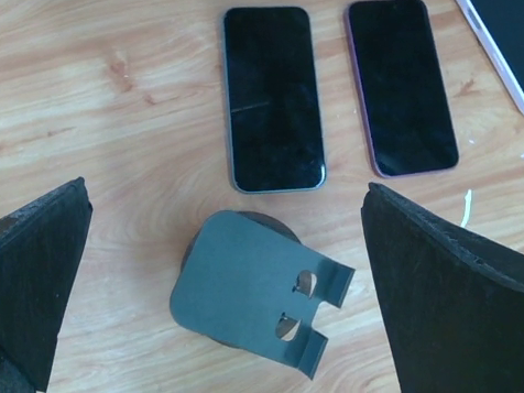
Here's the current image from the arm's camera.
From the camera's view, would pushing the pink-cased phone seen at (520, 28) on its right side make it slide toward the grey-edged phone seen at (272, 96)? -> Yes
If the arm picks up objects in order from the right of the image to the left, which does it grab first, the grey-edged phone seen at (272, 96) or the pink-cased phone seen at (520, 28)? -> The pink-cased phone
